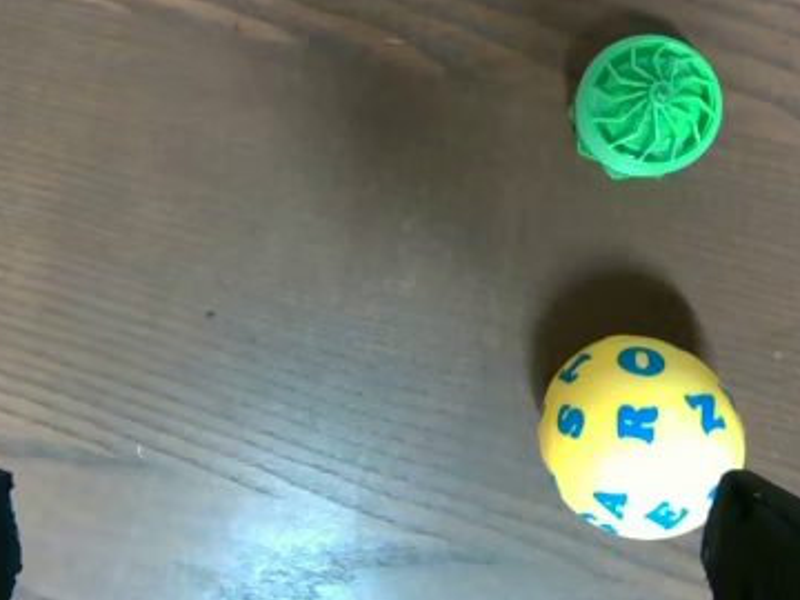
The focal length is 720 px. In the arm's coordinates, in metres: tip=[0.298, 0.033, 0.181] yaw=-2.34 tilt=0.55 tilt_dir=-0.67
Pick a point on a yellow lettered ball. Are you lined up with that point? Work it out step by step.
Yellow lettered ball: at (638, 432)
Going straight down, the gripper lands at: (376, 384)
Gap right in the image ≈ 0.081 m
Gap up in the image ≈ -0.008 m
Image right, in the arm's axes = (cos(yaw), sin(yaw)) = (cos(-2.34), sin(-2.34)) = (-0.696, -0.718)
Image up, in the arm's axes = (-sin(yaw), cos(yaw)) = (0.718, -0.696)
Move = gap right × image right + gap up × image up = 0.081 × (-0.696, -0.718) + (-0.008) × (0.718, -0.696) = (-0.062, -0.053) m
New position = tip + move = (0.298, 0.033) + (-0.062, -0.053) = (0.236, -0.020) m
Length of the move = √((-0.062)² + (-0.053)²) = 0.082 m
Lined up (within 0.02 m)? 0.082 ≥ 0.02, so no
